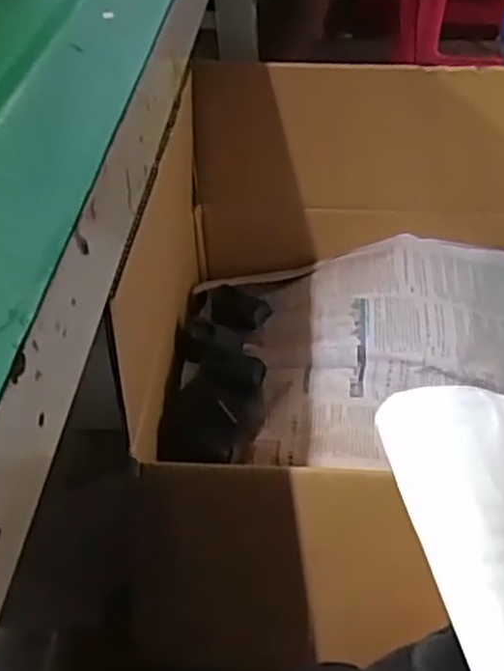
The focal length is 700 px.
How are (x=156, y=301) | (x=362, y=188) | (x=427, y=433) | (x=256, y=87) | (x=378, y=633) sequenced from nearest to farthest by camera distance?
(x=427, y=433) → (x=378, y=633) → (x=256, y=87) → (x=362, y=188) → (x=156, y=301)

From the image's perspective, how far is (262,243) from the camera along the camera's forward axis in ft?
2.822

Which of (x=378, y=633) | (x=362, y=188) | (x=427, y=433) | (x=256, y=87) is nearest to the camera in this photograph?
(x=427, y=433)

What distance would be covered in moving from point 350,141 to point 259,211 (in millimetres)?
145

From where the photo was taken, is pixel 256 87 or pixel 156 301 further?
pixel 156 301

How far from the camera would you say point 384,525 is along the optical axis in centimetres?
55.9

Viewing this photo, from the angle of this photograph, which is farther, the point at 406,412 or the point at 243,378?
the point at 243,378

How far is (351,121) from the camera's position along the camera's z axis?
2.378 feet

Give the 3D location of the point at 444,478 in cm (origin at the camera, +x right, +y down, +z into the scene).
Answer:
(4.7, 3.5, 17.1)

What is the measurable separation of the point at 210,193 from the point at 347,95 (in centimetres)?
20.2

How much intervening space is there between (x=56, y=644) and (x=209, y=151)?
58.4cm

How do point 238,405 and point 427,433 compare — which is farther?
point 238,405

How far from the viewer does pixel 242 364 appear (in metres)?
0.738

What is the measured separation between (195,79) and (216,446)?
0.376m

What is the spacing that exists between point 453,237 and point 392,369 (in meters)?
0.206

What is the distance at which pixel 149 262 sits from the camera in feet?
2.855

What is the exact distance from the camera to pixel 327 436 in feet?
2.258

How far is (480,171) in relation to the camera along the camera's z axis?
748 mm

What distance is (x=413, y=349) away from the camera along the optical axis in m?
0.735

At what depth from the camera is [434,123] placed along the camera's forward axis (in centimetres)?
71.2

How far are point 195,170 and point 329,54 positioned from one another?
59.30 inches

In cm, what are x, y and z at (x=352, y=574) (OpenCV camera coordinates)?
(8.0, 18.8, 55.7)

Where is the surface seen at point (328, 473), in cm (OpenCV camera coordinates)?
(6.3, 11.2, 57.1)
